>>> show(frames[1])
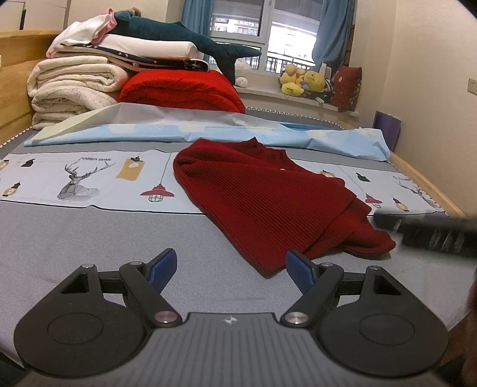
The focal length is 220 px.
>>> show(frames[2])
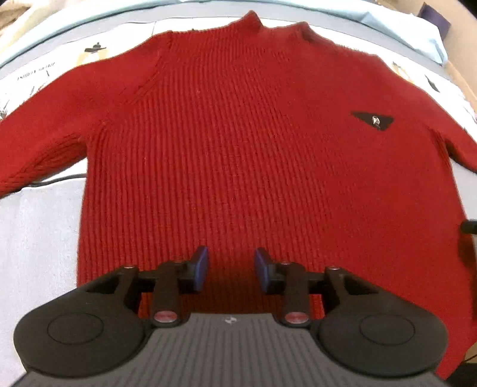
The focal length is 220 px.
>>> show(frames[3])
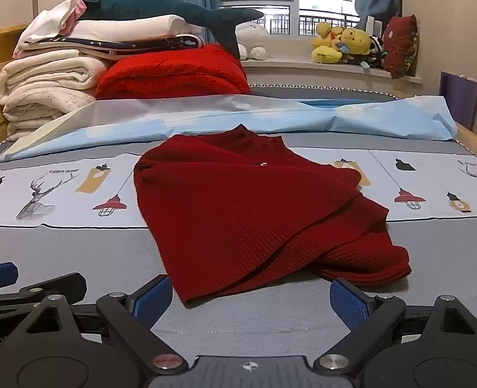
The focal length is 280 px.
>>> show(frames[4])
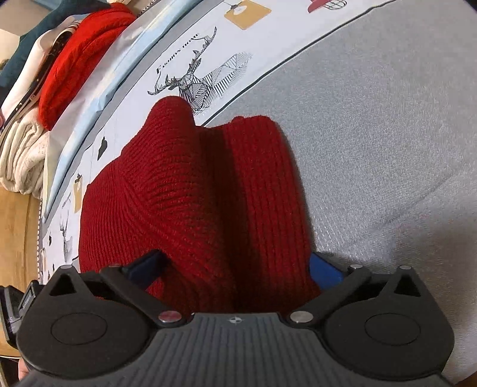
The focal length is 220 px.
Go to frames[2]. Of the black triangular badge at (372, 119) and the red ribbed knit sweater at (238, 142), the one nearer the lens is the red ribbed knit sweater.
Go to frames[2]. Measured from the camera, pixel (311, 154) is 19.1 cm away.
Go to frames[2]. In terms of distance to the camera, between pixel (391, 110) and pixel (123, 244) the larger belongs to pixel (391, 110).
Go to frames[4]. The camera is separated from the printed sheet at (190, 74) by 32.7 cm.
